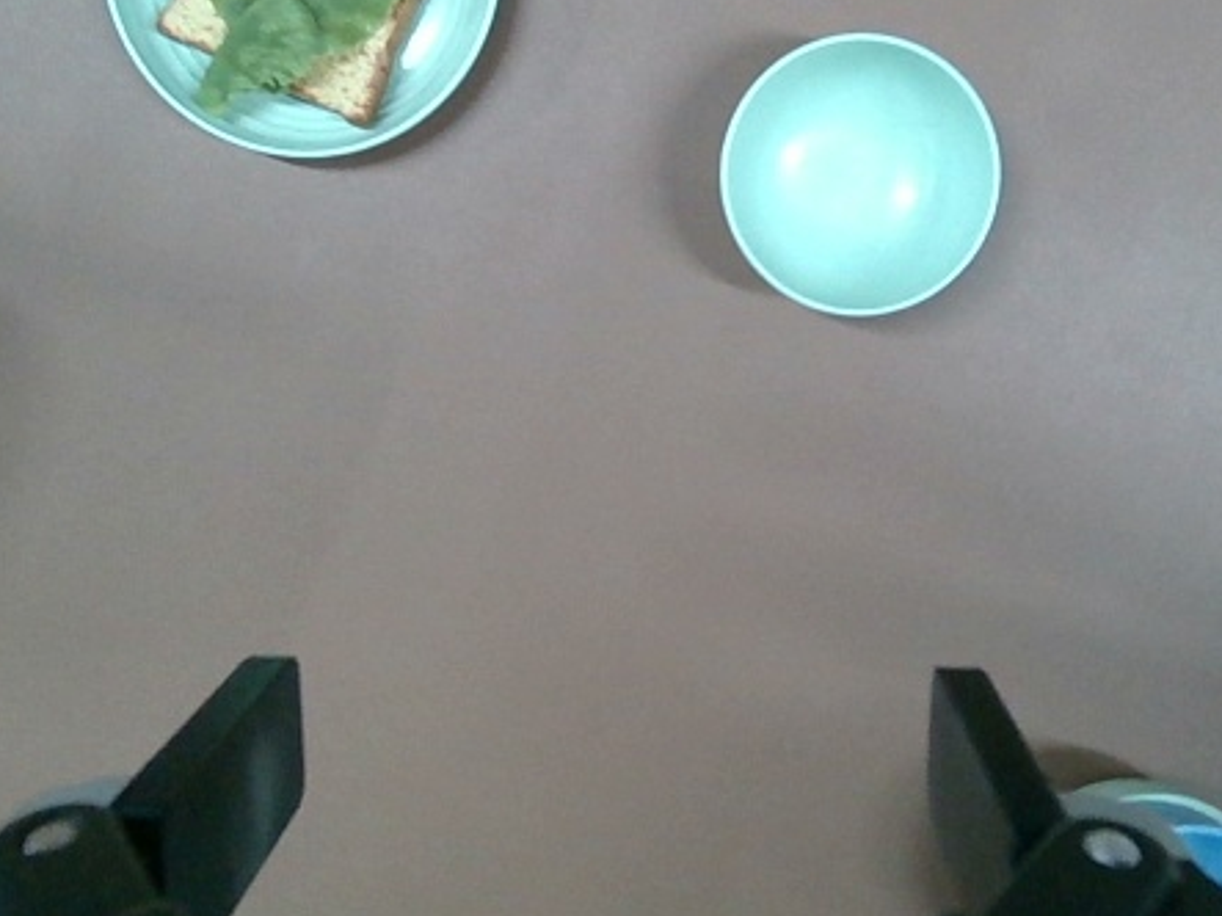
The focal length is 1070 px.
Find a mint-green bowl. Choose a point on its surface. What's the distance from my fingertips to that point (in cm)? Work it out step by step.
Where the fingertips would meet: pixel (617, 725), depth ≈ 16.4 cm
Mint-green bowl: pixel (862, 155), depth ≈ 55.8 cm
Forward = object depth − fingertip depth = 55.8 − 16.4 = 39.4 cm
Right of the fingertips ≈ 10.3 cm
Down from the fingertips ≈ -14.8 cm
Straight-line distance = √(forward² + right² + down²) = √(39.4² + 10.3² + (-14.8)²) = 43.3 cm
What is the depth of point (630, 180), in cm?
56.8
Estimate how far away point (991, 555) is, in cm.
58.8
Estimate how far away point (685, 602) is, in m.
0.586
